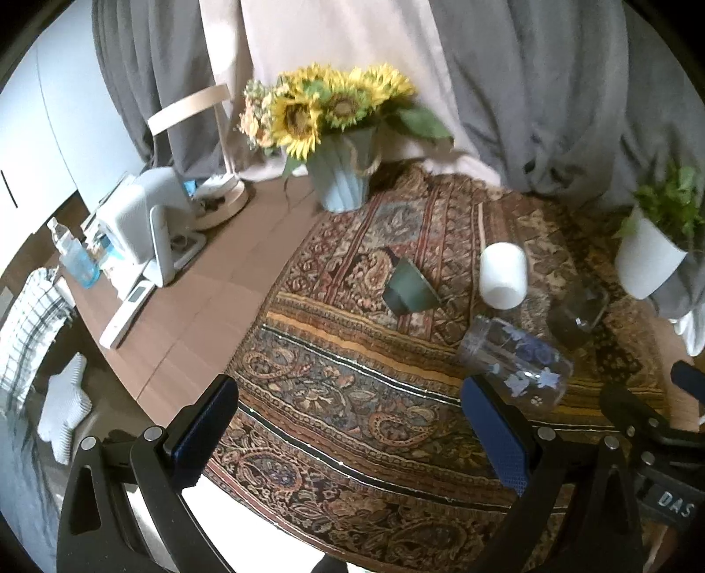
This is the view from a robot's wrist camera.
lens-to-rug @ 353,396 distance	27 centimetres
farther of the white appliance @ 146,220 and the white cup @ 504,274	The white appliance
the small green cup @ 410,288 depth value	29 centimetres
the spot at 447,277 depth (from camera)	36 centimetres
